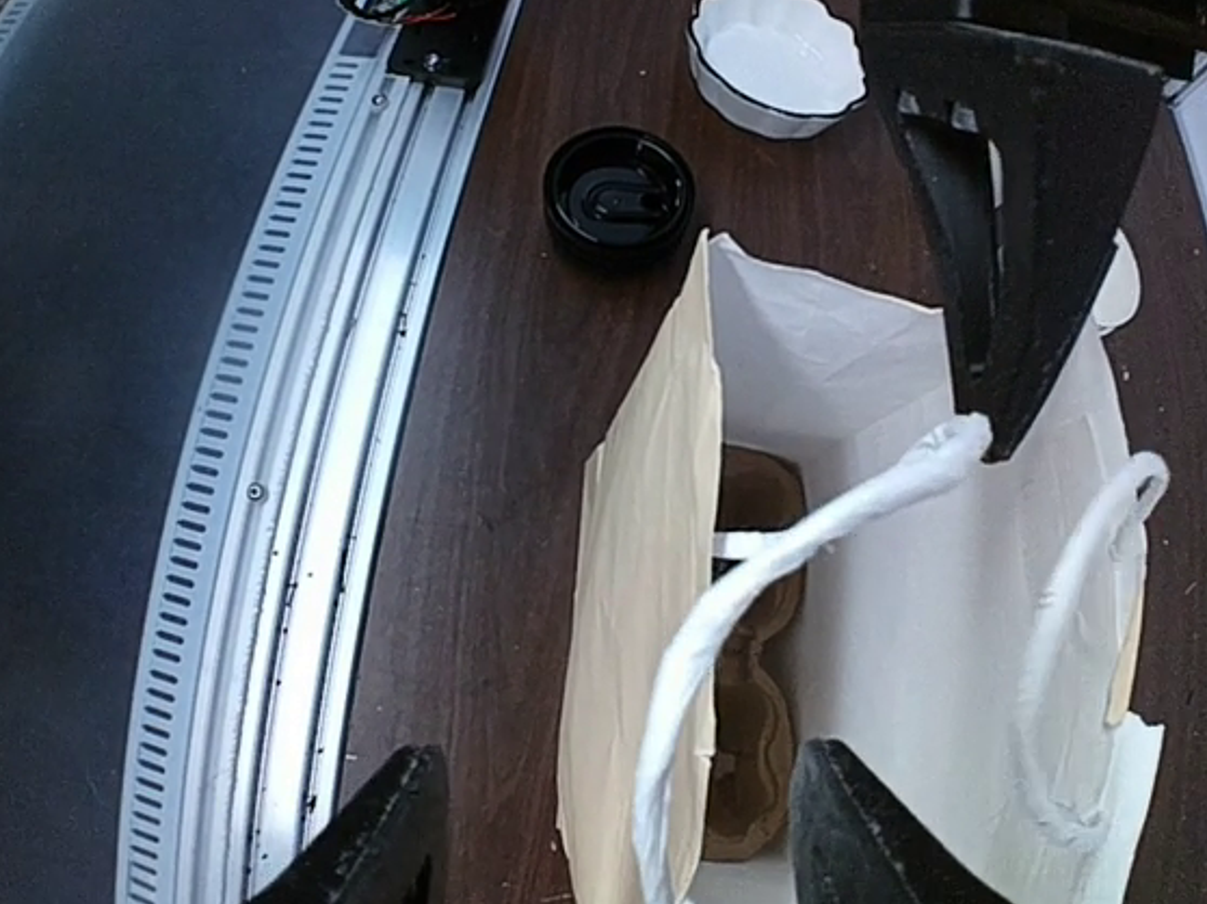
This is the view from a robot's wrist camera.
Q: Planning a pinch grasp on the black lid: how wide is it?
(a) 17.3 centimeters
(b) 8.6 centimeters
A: b
